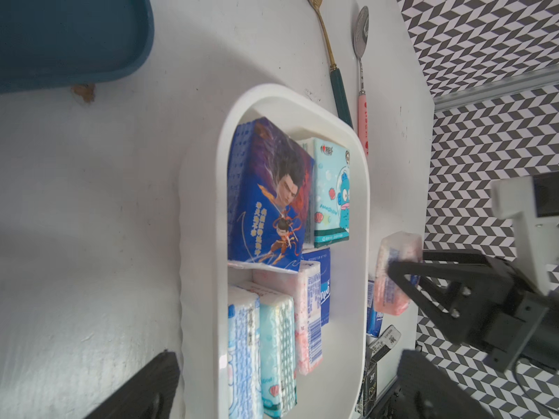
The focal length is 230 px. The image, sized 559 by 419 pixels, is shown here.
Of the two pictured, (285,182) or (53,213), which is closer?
(53,213)

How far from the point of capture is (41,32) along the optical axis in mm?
104

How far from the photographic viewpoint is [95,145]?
121 mm

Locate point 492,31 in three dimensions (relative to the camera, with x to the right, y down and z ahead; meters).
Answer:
(0.451, -0.357, 0.532)

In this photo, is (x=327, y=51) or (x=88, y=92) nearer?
(x=88, y=92)

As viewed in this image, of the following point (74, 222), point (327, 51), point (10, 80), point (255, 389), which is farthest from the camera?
point (327, 51)

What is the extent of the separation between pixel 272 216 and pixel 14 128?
4.98 inches

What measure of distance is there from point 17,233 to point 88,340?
0.061 meters

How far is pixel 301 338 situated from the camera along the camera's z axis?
0.587 feet

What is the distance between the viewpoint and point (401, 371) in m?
0.092

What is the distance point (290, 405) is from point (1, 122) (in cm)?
22.6

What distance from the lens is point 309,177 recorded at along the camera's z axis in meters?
0.178

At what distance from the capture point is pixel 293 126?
6.86 inches

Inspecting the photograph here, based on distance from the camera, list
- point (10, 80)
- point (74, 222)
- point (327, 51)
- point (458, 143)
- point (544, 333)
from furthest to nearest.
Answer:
point (458, 143) > point (327, 51) > point (544, 333) > point (74, 222) > point (10, 80)

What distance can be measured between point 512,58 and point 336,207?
72.3 cm

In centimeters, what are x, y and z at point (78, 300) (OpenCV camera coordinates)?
(-10.4, 4.4, 11.6)

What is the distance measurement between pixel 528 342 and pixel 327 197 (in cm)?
18.9

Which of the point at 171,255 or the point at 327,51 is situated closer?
the point at 171,255

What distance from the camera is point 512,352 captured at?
0.181m

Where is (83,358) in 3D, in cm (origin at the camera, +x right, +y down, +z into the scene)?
(-10.4, 7.4, 11.8)

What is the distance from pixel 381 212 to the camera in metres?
0.432

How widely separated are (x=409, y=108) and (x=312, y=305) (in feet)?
1.703

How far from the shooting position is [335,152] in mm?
200
